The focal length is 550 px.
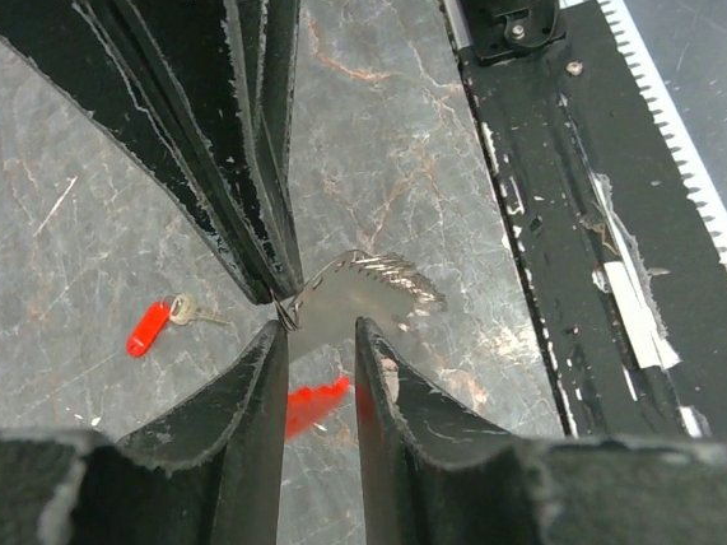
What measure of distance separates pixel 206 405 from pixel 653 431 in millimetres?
314

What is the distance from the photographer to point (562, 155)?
403 millimetres

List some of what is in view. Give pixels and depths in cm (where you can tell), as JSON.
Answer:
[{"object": "keyring", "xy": [371, 283]}, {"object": "red key", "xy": [150, 327], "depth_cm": 42.6}]

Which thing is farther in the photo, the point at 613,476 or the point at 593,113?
the point at 593,113

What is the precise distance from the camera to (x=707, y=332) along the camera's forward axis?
33.7 cm

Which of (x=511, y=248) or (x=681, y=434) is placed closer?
(x=681, y=434)

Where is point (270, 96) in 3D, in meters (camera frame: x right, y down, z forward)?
(-0.022, -0.042, 0.128)

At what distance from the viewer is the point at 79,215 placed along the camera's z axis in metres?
0.492

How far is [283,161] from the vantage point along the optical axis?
0.132m

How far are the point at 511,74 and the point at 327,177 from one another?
165 mm

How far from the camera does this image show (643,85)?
40.6cm

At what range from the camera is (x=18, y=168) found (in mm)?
536

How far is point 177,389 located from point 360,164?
0.223m

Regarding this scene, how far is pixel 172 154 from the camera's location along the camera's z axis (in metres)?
0.099

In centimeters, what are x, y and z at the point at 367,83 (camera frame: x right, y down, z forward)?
(0.2, -16.1, 46.8)

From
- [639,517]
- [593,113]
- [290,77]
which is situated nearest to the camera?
[639,517]

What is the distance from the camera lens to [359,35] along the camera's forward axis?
0.490 meters

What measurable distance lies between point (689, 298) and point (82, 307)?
1.480 ft
